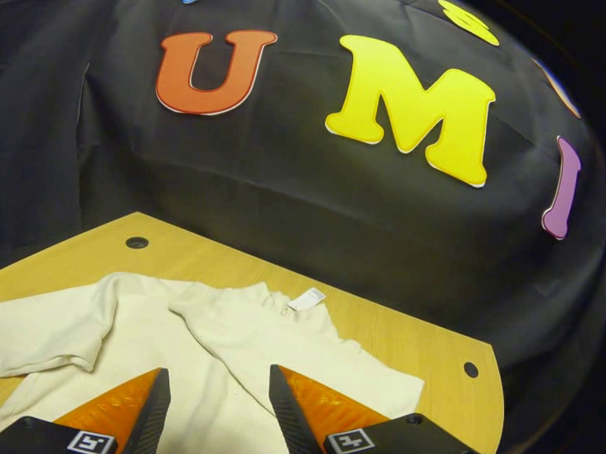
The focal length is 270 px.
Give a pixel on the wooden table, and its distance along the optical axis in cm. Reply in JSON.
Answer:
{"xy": [394, 335], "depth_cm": 50.7}

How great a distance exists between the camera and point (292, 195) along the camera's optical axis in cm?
60.8

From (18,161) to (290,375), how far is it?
0.977 metres

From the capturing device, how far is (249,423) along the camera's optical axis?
0.229 meters

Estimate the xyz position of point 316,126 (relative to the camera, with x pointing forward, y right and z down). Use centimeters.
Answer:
(55.2, 4.3, -25.0)

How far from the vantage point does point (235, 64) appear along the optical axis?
52.1 cm

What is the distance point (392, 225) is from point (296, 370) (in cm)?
39.9

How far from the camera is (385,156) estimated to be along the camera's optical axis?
54.1cm

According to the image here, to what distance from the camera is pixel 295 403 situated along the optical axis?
0.098m

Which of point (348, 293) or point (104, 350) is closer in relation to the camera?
point (104, 350)

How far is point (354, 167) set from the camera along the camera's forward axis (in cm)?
56.2

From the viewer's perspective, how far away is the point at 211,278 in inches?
19.95

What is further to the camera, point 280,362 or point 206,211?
point 206,211

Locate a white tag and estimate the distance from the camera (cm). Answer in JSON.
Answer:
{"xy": [307, 300], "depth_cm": 53.2}

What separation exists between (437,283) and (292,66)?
0.661 m

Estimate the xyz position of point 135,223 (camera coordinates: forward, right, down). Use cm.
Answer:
(62.9, -45.6, -2.2)

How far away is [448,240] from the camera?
0.563m

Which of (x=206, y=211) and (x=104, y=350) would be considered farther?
(x=206, y=211)

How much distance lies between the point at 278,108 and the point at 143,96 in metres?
0.365

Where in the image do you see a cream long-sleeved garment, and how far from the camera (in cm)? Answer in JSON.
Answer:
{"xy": [202, 335], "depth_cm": 34.2}
